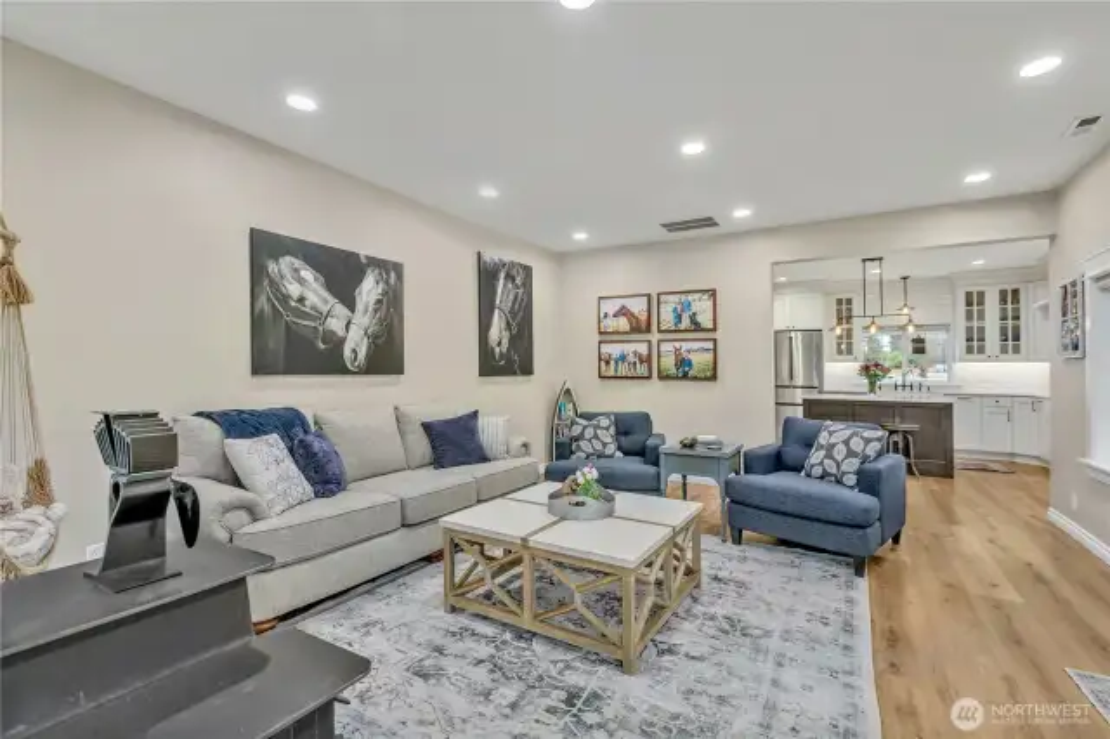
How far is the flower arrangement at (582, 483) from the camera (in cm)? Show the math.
Endpoints: (565, 483), (600, 483)
Actual size: about 18.9 cm
Size in the image = 600 - 565 = 35 px
Focal length: about 550 px
Depth = focal length * actual size / size in the image = 550 * 18.9 / 35 = 297.0 cm
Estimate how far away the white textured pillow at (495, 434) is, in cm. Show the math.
Endpoints: (493, 414), (493, 459)
Actual size: about 37.5 cm
Size in the image = 459 - 414 = 45 px
Depth = focal length * actual size / size in the image = 550 * 37.5 / 45 = 458.3 cm
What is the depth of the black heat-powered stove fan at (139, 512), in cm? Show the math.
Endpoints: (129, 412), (134, 588)
Actual size: about 35.6 cm
Size in the image = sqrt((134 - 129)^2 + (588 - 412)^2) = 176 px
Depth = focal length * actual size / size in the image = 550 * 35.6 / 176 = 111.2 cm
